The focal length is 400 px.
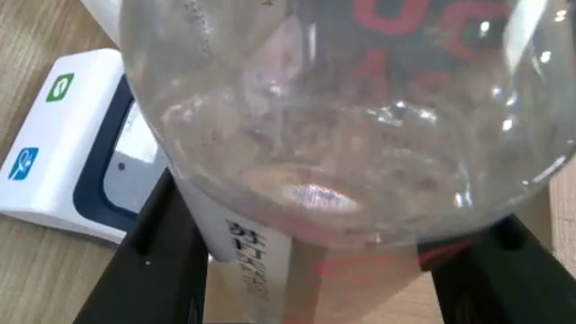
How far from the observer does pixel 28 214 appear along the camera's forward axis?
0.189m

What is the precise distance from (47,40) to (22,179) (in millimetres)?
93

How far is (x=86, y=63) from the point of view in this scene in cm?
21.3

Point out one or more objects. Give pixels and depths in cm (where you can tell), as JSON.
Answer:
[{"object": "scanner", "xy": [83, 165], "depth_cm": 19.1}, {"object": "bottle", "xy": [360, 116]}]

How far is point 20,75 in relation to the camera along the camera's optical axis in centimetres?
22.2

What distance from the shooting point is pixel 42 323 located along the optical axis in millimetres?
229

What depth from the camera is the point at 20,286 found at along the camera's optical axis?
0.720 feet

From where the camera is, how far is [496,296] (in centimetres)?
7.3

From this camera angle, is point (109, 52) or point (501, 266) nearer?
point (501, 266)

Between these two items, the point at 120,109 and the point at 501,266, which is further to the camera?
the point at 120,109

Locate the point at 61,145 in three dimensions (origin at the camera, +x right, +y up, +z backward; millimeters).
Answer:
(-111, 8, -192)

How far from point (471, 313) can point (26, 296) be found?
237 mm

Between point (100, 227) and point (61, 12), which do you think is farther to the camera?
point (61, 12)

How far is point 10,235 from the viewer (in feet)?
0.707

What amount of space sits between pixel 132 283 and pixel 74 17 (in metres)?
0.235

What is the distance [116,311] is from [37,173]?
0.154 meters

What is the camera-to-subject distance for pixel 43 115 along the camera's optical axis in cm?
21.0

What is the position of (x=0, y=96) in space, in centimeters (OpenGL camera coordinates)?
(-15.9, 3.6, -21.4)
